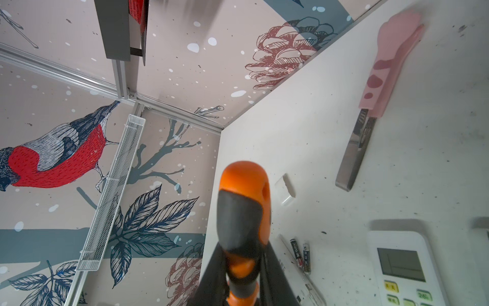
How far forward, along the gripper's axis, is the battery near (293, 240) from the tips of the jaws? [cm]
15.1 cm
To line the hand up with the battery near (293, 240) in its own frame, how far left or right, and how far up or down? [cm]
right: 9.4 cm; down: 19.5 cm
